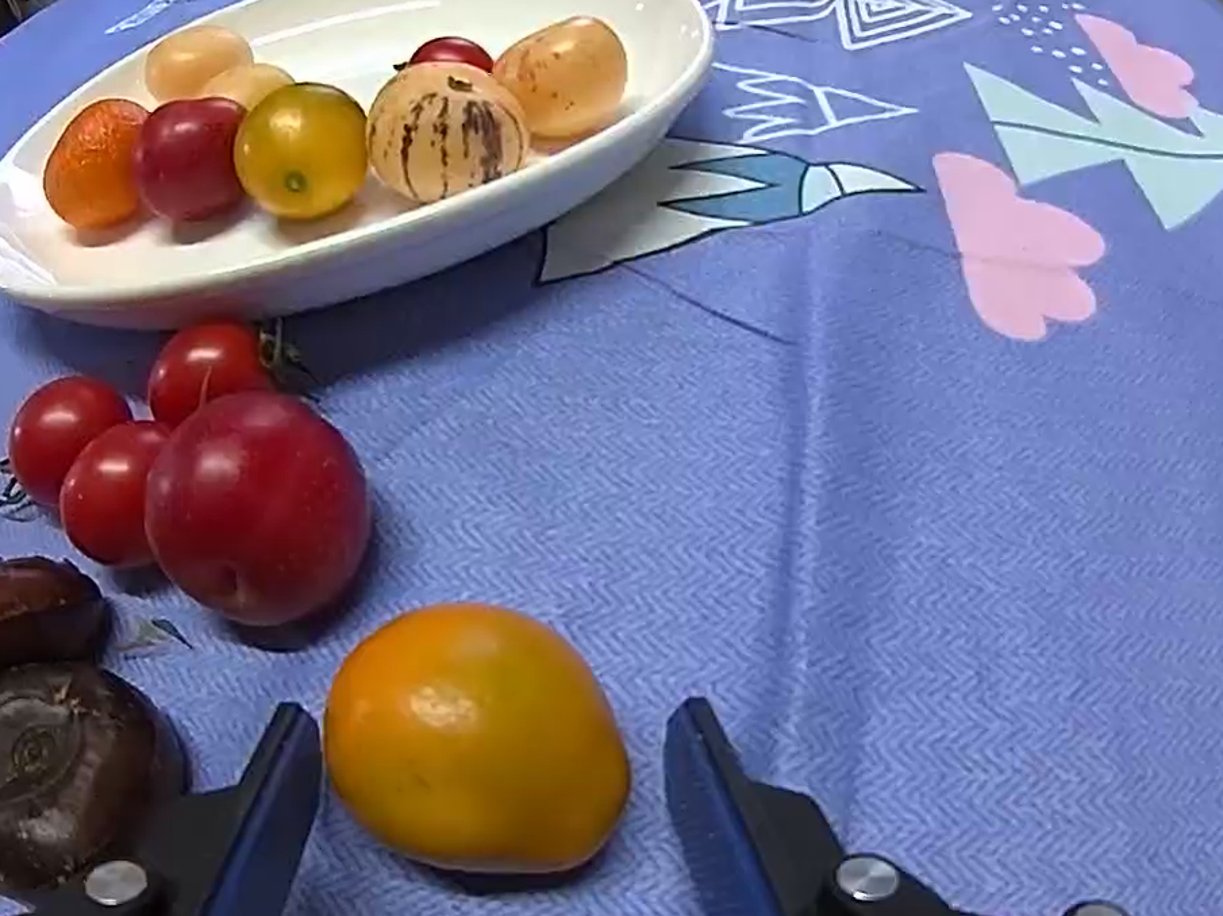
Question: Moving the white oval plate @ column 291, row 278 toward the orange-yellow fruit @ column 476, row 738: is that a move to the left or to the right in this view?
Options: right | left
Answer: right

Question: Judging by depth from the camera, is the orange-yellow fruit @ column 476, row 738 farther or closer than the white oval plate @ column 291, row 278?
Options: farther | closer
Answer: closer

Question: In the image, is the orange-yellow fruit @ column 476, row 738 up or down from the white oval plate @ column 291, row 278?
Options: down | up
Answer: down

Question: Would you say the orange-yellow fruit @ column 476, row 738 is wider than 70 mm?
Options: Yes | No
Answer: No

